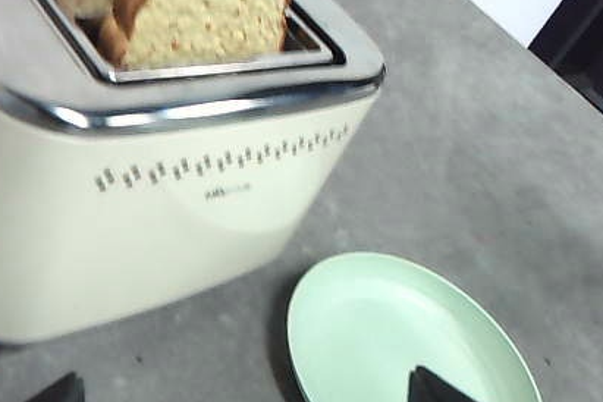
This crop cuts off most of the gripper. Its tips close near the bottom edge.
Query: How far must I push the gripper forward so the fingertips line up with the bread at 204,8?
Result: 240 millimeters
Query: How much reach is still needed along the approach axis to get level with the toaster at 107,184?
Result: 182 millimeters
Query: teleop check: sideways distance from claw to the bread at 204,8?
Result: left 23 millimeters
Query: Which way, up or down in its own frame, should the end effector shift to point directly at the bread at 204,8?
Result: up
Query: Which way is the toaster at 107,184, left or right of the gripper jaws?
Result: left
